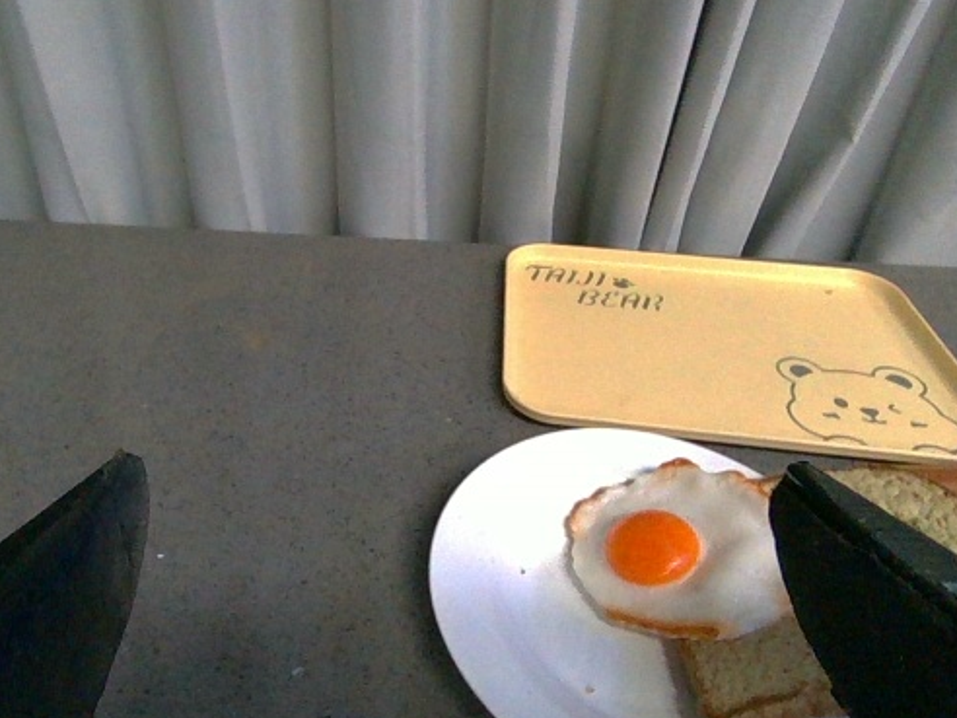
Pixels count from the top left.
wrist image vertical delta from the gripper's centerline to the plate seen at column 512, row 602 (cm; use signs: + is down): 23.0
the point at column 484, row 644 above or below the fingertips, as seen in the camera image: below
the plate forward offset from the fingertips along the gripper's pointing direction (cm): 17.2
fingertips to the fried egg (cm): 29.6
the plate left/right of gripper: right
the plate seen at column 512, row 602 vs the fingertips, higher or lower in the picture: lower
